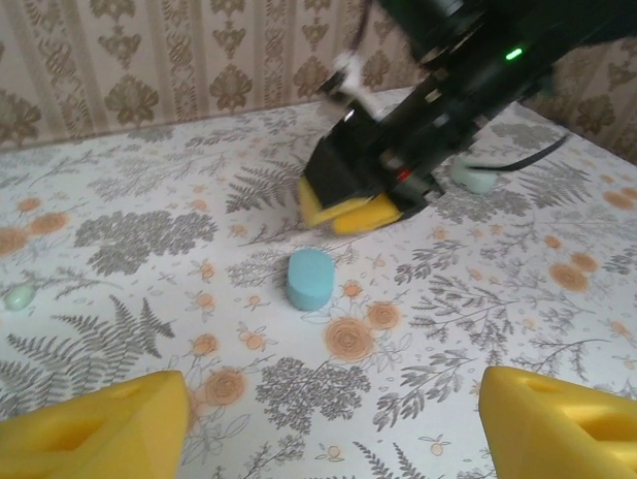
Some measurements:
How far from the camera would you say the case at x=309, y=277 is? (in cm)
Estimated at 34.9 cm.

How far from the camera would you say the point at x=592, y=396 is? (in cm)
Estimated at 7.0 cm.

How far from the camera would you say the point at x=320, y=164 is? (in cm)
Estimated at 31.2 cm.

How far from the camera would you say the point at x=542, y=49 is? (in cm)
Estimated at 24.1 cm.

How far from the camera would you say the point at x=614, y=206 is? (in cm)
Estimated at 53.4 cm.

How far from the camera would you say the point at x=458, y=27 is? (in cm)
Estimated at 26.6 cm.

